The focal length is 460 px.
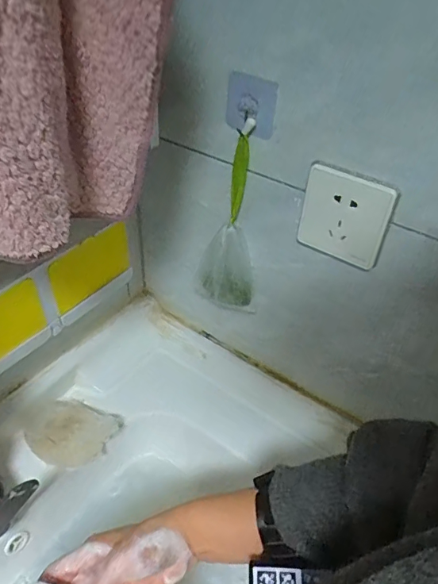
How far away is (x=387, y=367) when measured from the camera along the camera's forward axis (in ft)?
1.781

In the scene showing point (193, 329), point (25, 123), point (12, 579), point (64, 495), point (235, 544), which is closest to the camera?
point (25, 123)

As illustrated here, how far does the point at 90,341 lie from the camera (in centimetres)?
67.6

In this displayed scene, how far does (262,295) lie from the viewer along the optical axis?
1.961 ft

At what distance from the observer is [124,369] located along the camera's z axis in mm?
682

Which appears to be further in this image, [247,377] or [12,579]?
[247,377]

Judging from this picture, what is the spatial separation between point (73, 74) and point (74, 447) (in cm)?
44.4

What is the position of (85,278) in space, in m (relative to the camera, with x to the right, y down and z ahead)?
(-0.156, -0.015, 0.532)

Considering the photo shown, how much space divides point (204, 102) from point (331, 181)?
16.0 cm

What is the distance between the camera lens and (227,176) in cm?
52.1

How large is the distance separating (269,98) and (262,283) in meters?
0.227

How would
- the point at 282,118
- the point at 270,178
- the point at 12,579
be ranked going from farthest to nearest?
the point at 12,579 → the point at 270,178 → the point at 282,118

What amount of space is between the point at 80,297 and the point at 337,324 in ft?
1.016

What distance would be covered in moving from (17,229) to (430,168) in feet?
1.142

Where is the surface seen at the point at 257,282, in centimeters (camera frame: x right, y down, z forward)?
(4.9, -1.3, 58.4)

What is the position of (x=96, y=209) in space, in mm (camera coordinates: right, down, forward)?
(-101, -68, 378)

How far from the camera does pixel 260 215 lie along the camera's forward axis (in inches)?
20.64

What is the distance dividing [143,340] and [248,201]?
0.991ft

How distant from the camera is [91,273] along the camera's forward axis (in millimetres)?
535

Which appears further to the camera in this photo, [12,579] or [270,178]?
[12,579]

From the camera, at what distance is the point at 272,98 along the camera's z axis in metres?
0.434

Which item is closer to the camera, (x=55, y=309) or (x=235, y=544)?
(x=235, y=544)

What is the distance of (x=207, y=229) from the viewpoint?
603 mm
